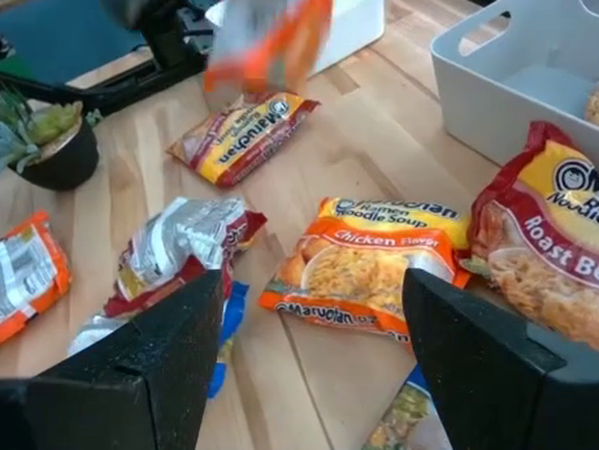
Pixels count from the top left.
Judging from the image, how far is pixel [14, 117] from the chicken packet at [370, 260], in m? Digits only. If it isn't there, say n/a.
0.416

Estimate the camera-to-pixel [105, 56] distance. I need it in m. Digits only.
1.420

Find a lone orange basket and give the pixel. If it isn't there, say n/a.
n/a

